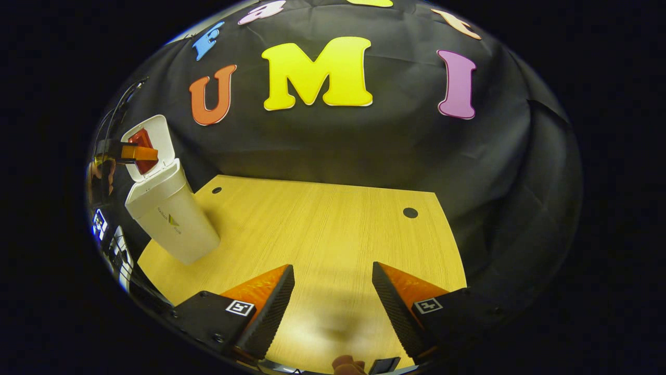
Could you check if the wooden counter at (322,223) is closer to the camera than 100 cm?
Yes.
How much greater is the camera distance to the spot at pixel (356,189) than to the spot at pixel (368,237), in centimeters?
19.9
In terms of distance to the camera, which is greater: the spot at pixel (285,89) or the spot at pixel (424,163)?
spot at pixel (424,163)
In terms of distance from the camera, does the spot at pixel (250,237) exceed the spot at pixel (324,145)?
No.
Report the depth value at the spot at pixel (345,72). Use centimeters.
37.1
